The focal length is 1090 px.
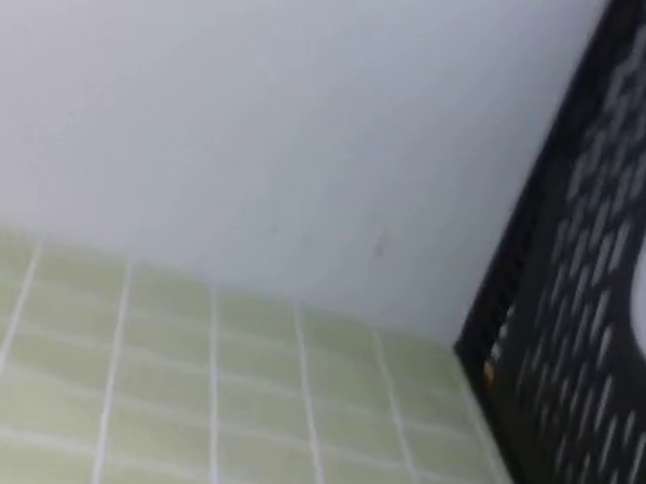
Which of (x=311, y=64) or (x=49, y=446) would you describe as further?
(x=311, y=64)

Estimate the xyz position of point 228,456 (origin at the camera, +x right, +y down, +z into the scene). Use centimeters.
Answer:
(-4.1, 9.4, 48.7)

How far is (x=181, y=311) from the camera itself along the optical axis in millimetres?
589

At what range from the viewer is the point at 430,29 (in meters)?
0.585

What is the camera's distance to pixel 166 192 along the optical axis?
610mm

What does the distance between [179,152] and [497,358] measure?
209 millimetres

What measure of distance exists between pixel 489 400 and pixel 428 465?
81mm

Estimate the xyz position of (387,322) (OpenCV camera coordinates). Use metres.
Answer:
(0.038, 0.048, 0.661)

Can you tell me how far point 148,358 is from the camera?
537 millimetres

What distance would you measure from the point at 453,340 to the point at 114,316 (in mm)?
216

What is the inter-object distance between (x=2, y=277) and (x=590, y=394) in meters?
0.293

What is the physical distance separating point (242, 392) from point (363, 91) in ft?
0.582

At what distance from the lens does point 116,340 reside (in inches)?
21.27

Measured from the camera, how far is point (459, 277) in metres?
0.653

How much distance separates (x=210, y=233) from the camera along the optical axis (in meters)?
0.623

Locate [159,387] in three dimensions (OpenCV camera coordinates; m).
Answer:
(-0.076, 0.068, 0.518)

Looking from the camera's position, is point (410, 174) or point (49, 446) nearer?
point (49, 446)

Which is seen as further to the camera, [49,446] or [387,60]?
[387,60]

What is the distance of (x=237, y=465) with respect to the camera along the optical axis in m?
0.484

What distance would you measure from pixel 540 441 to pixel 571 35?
21.9 cm

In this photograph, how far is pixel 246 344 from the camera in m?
0.583
